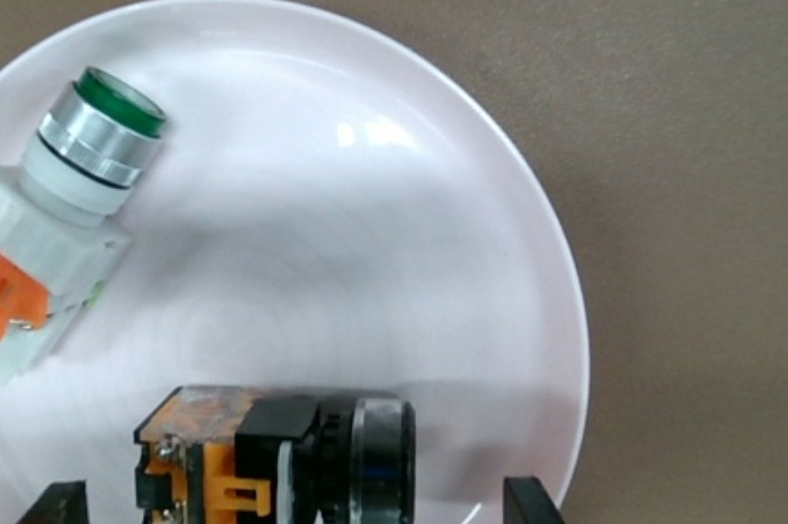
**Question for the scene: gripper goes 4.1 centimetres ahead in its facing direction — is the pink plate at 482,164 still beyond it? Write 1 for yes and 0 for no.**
0

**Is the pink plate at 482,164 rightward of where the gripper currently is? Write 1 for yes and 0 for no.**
1

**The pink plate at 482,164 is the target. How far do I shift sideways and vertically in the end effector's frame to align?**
right 4.5 centimetres and up 7.6 centimetres

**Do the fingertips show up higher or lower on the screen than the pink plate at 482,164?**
lower

